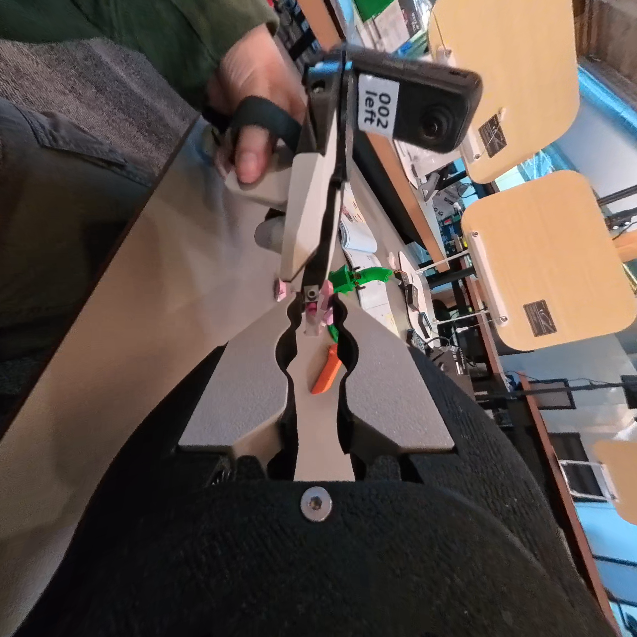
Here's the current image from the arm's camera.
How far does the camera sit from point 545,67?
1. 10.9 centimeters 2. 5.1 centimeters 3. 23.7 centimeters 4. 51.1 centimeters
4.
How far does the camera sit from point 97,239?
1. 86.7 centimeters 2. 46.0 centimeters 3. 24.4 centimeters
3.
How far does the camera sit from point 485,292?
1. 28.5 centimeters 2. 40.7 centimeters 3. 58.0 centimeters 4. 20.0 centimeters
3.
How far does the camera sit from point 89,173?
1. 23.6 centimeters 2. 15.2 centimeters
1.
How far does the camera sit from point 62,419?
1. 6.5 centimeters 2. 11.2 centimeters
2.
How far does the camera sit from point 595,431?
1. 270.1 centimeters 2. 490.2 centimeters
1.
